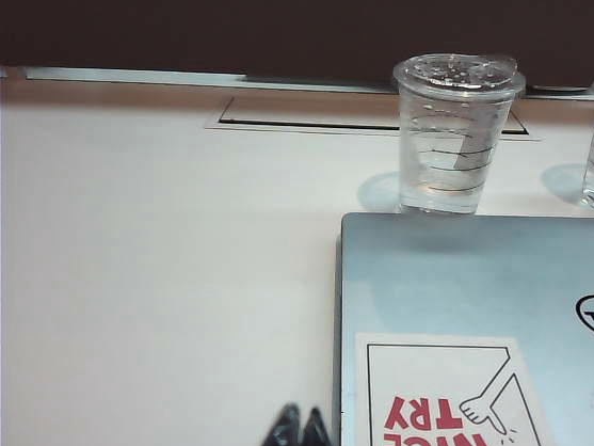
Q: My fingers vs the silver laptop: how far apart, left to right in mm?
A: Right by 162 mm
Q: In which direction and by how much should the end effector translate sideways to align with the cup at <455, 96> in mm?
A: Right by 79 mm
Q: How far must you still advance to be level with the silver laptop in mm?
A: 197 mm
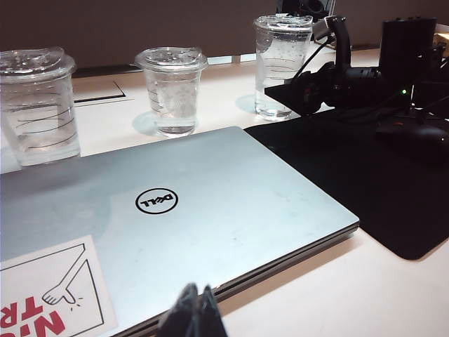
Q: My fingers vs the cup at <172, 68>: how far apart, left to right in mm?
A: Left by 69 mm
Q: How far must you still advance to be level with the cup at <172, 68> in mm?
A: 353 mm
